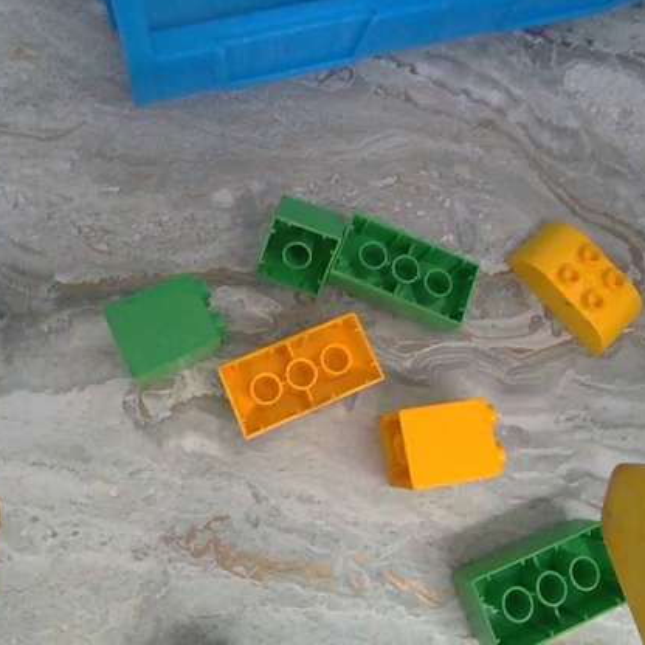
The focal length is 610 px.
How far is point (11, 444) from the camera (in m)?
0.253
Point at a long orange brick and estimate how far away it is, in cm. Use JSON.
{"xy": [300, 375], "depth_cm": 26.0}
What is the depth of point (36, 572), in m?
0.240
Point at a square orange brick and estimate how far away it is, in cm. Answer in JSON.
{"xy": [444, 445], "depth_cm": 24.4}
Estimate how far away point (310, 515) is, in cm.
26.0
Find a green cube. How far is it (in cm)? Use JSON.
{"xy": [162, 327], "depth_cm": 24.3}
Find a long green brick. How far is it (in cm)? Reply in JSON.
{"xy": [405, 269], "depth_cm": 28.1}
